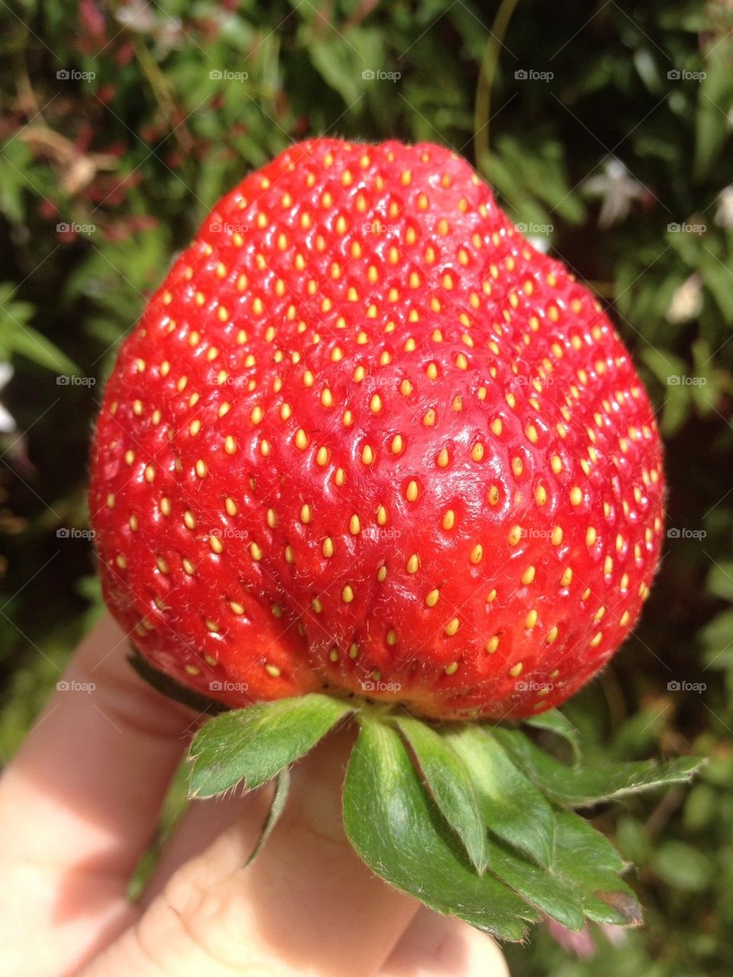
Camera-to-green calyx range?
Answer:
10 cm
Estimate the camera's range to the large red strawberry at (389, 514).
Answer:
10 cm
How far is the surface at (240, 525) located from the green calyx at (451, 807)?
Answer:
3 cm
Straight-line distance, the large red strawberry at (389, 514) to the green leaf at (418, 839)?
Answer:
3 cm
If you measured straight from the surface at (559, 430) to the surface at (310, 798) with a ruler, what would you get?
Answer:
4 cm
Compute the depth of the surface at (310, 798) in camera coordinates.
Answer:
11 cm
